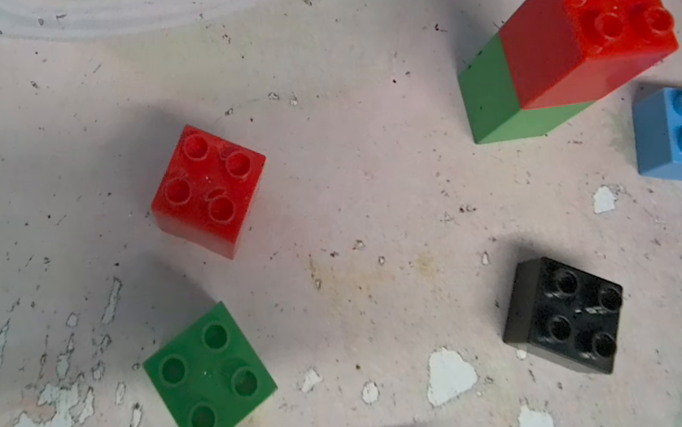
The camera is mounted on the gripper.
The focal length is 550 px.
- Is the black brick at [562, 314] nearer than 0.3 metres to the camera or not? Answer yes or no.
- Yes
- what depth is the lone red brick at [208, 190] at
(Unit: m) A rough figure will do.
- ~0.19 metres
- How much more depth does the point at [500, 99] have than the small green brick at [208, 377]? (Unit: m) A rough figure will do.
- ~0.05 metres
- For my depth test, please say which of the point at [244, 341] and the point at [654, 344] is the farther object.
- The point at [654, 344]
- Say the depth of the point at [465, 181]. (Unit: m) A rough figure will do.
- ~0.25 metres
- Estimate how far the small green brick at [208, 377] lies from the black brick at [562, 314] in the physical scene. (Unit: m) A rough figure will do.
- ~0.13 metres
